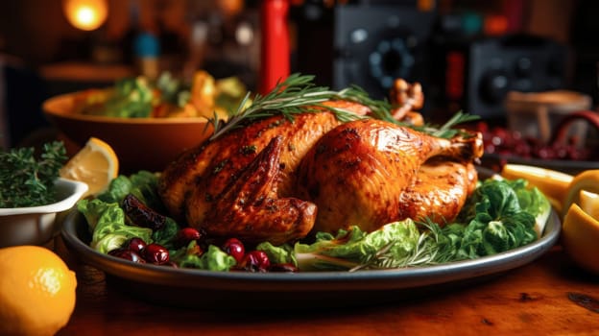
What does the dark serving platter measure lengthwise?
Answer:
around 372 millimetres
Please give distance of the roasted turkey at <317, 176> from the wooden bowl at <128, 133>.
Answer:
around 346 millimetres
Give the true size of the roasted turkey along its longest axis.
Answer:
around 280 millimetres
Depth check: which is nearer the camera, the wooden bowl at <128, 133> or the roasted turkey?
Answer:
the roasted turkey
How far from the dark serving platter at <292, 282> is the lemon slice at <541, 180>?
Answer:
around 370 millimetres
